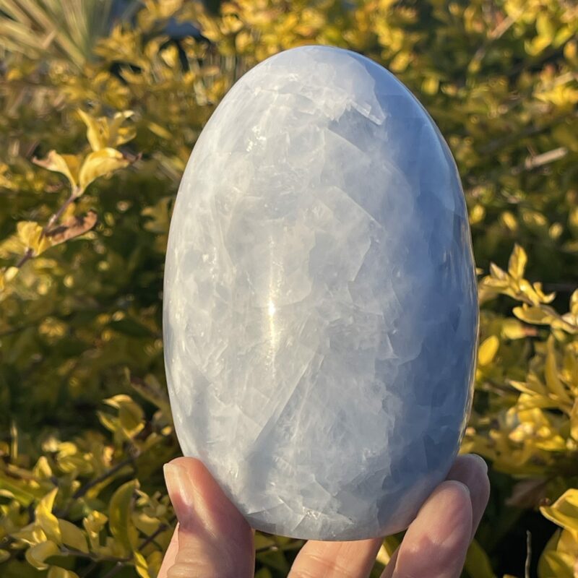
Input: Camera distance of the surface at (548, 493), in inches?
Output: Approximately 14.0 inches.
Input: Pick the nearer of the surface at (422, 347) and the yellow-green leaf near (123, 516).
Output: The surface at (422, 347).
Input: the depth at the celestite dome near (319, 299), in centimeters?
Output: Approximately 27.9 centimeters.
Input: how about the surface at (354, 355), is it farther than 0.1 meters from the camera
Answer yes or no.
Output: Yes.
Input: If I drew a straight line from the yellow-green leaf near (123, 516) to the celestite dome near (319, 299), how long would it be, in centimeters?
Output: Approximately 11.1 centimeters.
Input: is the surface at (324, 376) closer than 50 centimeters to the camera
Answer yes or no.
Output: Yes.
